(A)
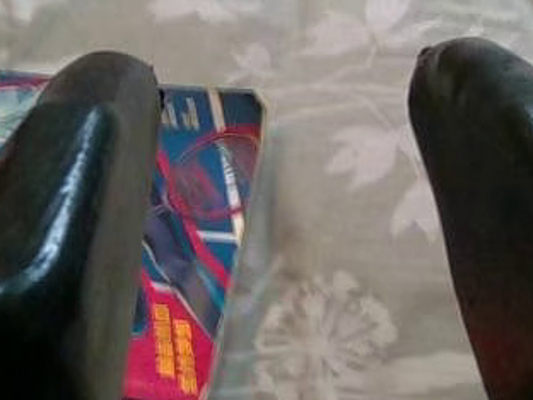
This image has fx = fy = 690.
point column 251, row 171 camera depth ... 314 millimetres
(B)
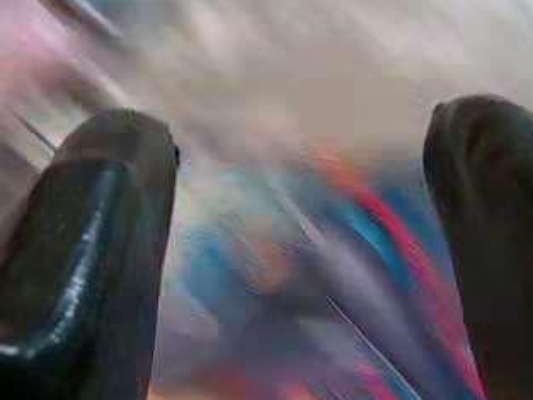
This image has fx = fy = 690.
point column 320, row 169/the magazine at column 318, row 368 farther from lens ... point column 320, row 169
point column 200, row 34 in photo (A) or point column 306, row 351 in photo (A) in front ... point column 306, row 351 in photo (A)
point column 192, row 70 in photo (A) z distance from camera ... 363 millimetres
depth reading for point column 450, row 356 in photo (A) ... 279 millimetres
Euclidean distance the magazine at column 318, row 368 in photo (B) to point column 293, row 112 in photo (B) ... 111 millimetres
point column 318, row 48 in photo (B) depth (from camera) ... 297 millimetres
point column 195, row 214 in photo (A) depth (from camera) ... 304 millimetres
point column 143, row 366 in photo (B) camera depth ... 76 millimetres
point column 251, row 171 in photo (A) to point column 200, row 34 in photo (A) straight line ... 107 millimetres
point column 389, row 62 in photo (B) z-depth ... 287 millimetres
